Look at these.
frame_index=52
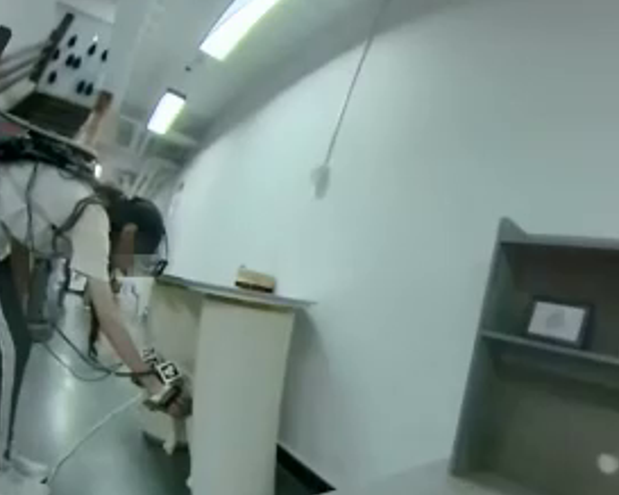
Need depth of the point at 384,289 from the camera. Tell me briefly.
It's roughly 1.15 m from the lens.
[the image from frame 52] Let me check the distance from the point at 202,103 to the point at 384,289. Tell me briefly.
Best guess: 3.92 m.
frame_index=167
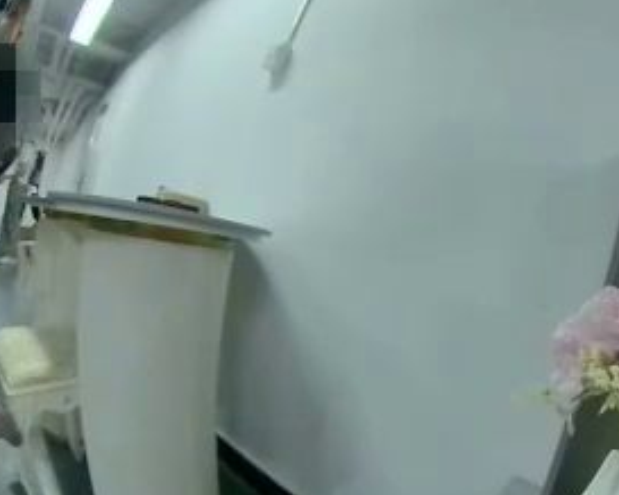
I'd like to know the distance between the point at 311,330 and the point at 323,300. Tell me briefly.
About 0.08 m, straight-line.
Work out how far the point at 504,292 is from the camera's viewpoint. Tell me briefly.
Around 0.51 m.
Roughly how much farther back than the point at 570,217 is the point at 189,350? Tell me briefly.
I'd say 0.25 m.
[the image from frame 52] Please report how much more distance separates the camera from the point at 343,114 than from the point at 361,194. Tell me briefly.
The point at 343,114 is farther by 0.36 m.
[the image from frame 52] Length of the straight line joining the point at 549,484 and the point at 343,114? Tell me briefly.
roughly 1.79 m
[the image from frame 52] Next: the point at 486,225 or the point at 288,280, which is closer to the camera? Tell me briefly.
Pretty sure it's the point at 486,225.
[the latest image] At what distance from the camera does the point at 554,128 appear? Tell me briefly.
The camera is 0.50 m from the point at 554,128.
